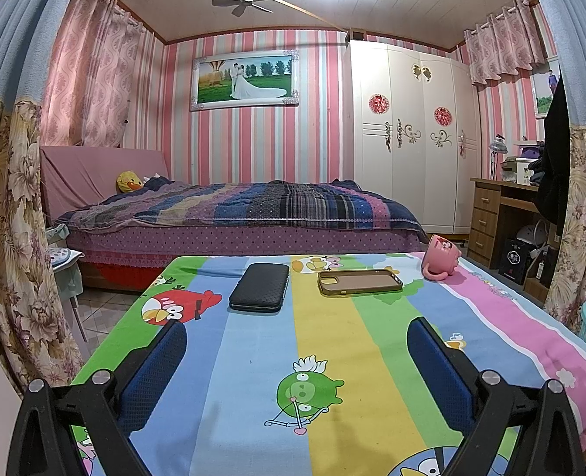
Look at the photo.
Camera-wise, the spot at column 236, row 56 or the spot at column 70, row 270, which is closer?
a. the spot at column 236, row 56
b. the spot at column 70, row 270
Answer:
b
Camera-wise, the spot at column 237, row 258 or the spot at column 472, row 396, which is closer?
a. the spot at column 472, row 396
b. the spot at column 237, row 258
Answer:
a
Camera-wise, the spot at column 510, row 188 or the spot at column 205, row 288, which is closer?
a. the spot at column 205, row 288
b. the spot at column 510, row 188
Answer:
a
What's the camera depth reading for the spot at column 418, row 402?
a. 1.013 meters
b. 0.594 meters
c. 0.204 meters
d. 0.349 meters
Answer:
c
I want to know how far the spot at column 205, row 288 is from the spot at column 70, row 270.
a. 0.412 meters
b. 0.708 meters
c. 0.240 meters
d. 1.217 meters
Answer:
b
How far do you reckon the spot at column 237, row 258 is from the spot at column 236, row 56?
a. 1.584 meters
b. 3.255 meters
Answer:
b
